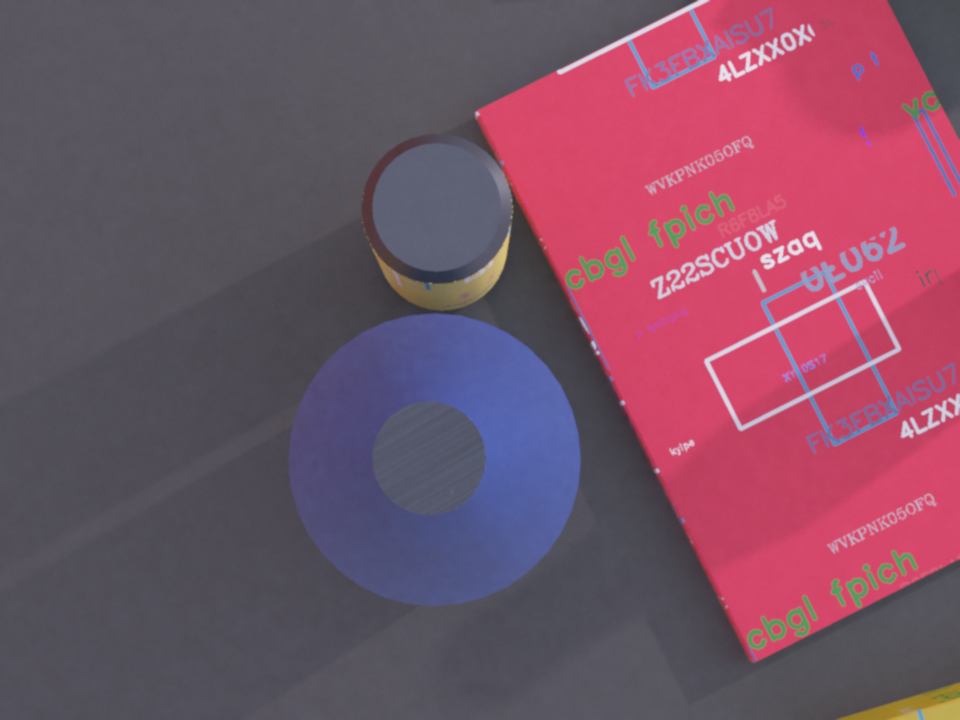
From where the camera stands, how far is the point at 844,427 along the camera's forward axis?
860 millimetres

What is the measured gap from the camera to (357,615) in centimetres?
86.9

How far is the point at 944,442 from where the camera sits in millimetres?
860

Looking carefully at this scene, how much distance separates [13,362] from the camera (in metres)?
0.874

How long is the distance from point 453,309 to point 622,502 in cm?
10.5

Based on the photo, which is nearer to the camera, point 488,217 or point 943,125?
point 488,217

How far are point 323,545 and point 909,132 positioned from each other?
35.3cm

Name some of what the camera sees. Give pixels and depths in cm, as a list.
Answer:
- can (438, 220): 74.2 cm

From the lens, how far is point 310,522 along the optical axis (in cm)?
63.4

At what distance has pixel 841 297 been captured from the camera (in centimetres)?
86.3

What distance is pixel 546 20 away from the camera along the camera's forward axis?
0.881m

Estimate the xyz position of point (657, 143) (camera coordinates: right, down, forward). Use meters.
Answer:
(0.072, -0.088, 0.866)

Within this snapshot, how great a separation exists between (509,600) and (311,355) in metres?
0.129

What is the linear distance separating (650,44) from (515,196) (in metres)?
0.083

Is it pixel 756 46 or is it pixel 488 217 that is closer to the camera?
pixel 488 217

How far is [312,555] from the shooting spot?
87.0cm

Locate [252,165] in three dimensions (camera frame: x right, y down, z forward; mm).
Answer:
(-94, -80, 878)
